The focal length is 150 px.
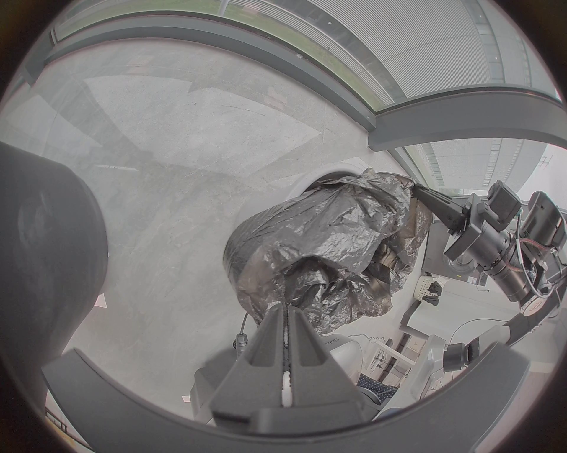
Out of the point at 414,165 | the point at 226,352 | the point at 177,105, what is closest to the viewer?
the point at 177,105

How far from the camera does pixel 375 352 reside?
0.946m

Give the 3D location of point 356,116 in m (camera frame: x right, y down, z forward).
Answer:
(0.292, -0.438, 0.486)

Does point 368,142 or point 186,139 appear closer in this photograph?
point 186,139

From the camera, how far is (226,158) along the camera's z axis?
0.312 metres

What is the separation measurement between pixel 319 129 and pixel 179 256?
514mm

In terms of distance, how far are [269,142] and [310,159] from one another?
13.0 centimetres

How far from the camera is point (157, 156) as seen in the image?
240mm

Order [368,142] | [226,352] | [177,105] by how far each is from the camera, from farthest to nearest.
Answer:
1. [368,142]
2. [226,352]
3. [177,105]

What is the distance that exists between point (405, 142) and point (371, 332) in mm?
1307

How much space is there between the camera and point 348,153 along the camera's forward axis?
1.644ft

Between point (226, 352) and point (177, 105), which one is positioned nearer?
point (177, 105)

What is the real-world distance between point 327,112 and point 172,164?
19.12 inches

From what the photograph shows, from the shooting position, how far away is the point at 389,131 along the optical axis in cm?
45.9

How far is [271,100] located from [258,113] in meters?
0.060

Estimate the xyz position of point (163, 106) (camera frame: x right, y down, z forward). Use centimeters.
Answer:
(-26.0, -26.2, 21.9)

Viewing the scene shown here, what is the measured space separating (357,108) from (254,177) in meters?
0.499

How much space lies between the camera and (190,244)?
29.8 cm

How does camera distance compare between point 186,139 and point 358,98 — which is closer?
point 186,139

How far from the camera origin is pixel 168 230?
0.889ft

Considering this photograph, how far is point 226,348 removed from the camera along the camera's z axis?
1.176ft

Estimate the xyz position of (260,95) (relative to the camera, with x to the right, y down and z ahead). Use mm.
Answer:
(-57, -342, 316)

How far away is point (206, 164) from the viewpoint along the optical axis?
294mm
